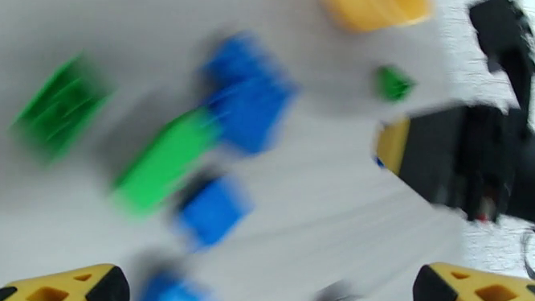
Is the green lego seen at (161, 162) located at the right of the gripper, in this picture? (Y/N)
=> N.
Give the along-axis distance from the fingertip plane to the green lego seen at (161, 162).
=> 0.086 m in the pointing direction.
